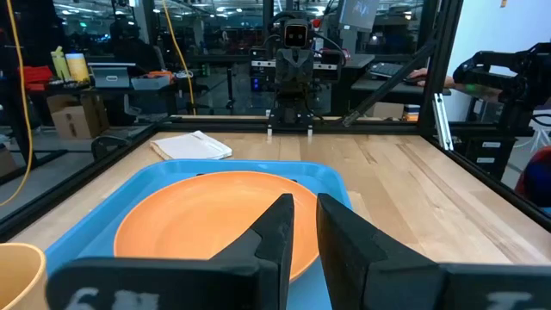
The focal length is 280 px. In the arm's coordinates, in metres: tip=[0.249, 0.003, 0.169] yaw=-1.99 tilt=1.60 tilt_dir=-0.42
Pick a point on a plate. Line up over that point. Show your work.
Plate: at (186, 222)
Going straight down, the gripper lands: below the image
Error right in the image ≈ -0.134 m
Error up in the image ≈ 0.240 m
Image right, in the arm's axes = (cos(yaw), sin(yaw)) = (cos(-1.99), sin(-1.99)) = (-0.407, -0.913)
Image up, in the arm's axes = (-sin(yaw), cos(yaw)) = (0.913, -0.407)
Move = error right × image right + error up × image up = -0.134 × (-0.407, -0.913) + 0.240 × (0.913, -0.407) = (0.274, 0.025) m
New position = tip + move = (0.249, 0.003) + (0.274, 0.025) = (0.523, 0.028) m
Length of the move = √(0.274² + 0.025²) = 0.275 m
Lined up to begin with (within 0.02 m)? 0.275 ≥ 0.02, so no
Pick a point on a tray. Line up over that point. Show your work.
Tray: at (87, 241)
Going straight down, the gripper lands: below the image
Error right in the image ≈ -0.247 m
Error up in the image ≈ 0.198 m
Image right, in the arm's axes = (cos(yaw), sin(yaw)) = (cos(-1.99), sin(-1.99)) = (-0.407, -0.913)
Image up, in the arm's axes = (-sin(yaw), cos(yaw)) = (0.913, -0.407)
Move = error right × image right + error up × image up = -0.247 × (-0.407, -0.913) + 0.198 × (0.913, -0.407) = (0.281, 0.145) m
New position = tip + move = (0.249, 0.003) + (0.281, 0.145) = (0.530, 0.148) m
Length of the move = √(0.281² + 0.145²) = 0.316 m
Lined up to begin with (within 0.02 m)? 0.316 ≥ 0.02, so no
